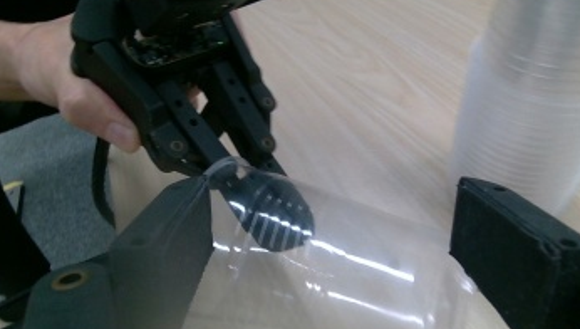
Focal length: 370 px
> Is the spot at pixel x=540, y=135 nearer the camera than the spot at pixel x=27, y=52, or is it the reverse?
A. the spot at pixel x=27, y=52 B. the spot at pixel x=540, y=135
B.
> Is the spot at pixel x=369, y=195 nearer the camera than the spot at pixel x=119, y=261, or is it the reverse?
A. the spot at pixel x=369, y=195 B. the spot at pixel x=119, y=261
B.
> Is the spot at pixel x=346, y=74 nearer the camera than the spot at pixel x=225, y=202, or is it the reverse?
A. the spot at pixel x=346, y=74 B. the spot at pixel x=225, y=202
B.
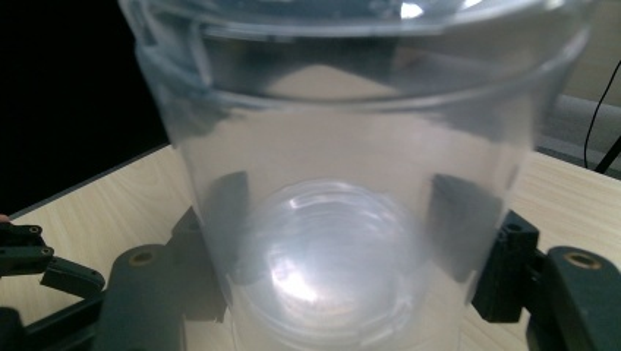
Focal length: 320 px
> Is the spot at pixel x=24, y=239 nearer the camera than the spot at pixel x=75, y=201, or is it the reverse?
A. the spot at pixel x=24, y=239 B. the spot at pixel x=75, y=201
A.
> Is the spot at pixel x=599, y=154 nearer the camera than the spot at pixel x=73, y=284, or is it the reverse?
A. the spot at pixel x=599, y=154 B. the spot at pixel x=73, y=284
B.
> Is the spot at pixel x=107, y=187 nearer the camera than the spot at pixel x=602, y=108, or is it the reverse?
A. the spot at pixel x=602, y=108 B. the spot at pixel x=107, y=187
B.
